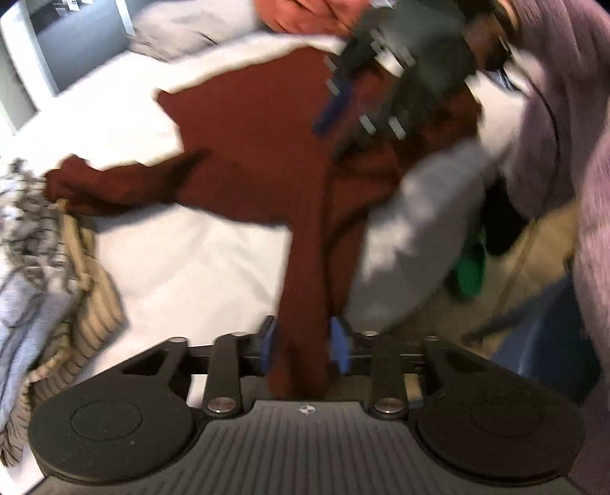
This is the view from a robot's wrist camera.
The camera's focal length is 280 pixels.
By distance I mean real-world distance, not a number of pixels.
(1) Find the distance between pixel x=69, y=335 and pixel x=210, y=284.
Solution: ~13.6 centimeters
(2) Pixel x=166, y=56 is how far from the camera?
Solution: ~60.4 centimeters
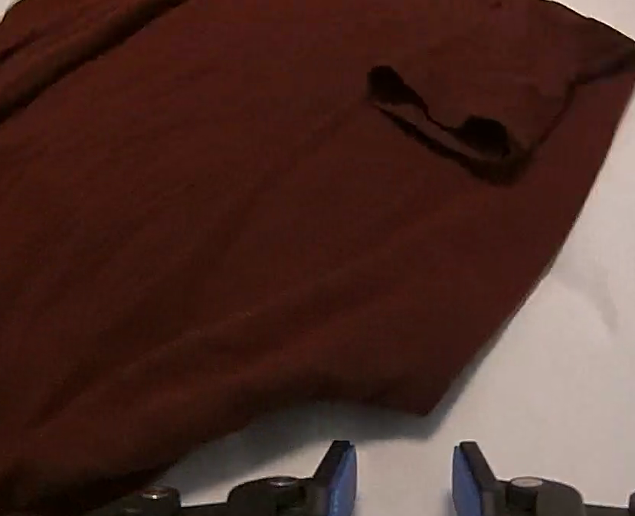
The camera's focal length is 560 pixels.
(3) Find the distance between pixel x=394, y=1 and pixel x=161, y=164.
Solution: ~19.5 centimeters
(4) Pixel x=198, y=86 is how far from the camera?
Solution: ~30.5 centimeters
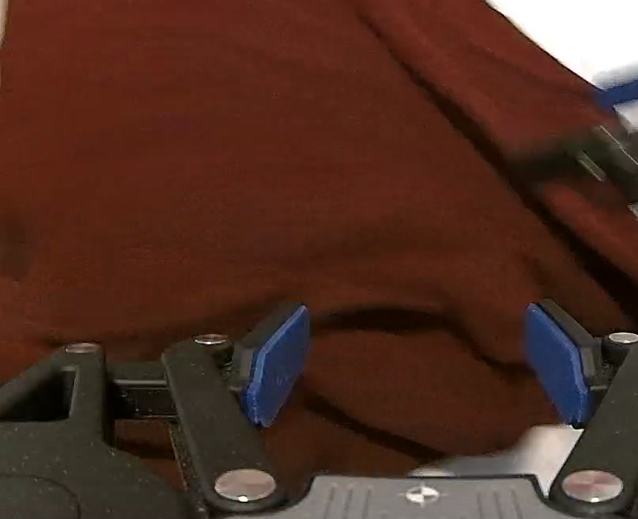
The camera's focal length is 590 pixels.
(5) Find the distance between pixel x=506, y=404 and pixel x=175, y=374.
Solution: ~21.4 centimeters
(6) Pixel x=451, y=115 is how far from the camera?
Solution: ~35.8 centimeters
